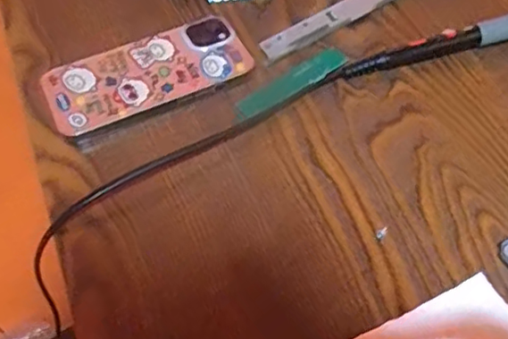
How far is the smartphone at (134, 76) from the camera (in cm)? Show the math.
Edges: (49, 110), (243, 44)
True size across the line of sight ~ 14.9 cm
Size in pixels = sqrt((243 - 49)**2 + (110 - 44)**2) = 205 px
Focal length ~ 580 px
Distance from the camera = focal length * true size / size in pixels = 580 * 14.9 / 205 = 42.2 cm
